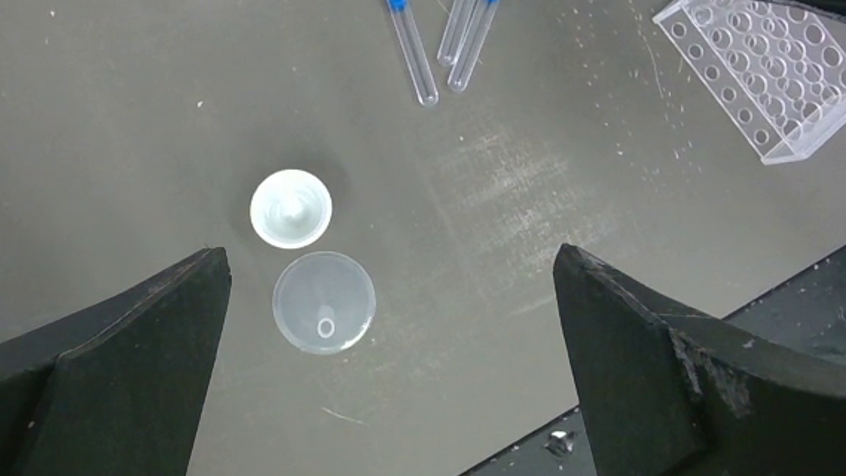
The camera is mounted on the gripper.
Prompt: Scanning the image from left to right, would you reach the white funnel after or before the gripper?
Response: before

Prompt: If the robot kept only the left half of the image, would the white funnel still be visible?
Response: yes

